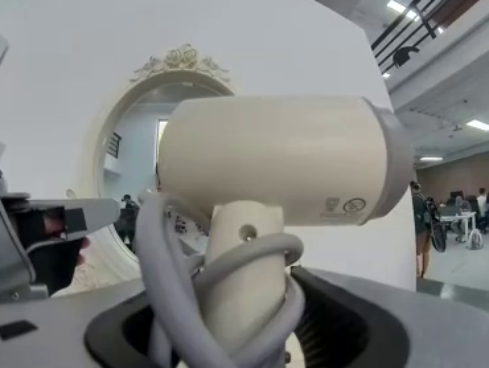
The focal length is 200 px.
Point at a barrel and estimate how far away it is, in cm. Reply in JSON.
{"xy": [274, 160], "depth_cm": 9.2}
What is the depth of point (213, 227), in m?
0.10
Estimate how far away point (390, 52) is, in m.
2.56
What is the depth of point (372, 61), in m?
0.83
